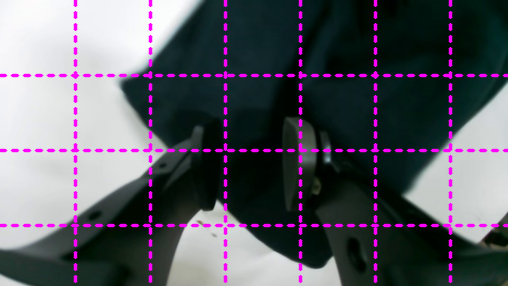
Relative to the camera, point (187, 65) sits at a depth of six inches.
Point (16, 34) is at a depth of six inches.
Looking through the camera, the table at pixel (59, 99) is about six inches away.
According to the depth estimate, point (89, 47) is six inches from the camera.
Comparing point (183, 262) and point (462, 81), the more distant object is point (183, 262).
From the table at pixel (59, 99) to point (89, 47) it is two inches.
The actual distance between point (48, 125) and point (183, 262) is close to six inches.
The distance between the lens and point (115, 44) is six inches.
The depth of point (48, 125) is seven inches.
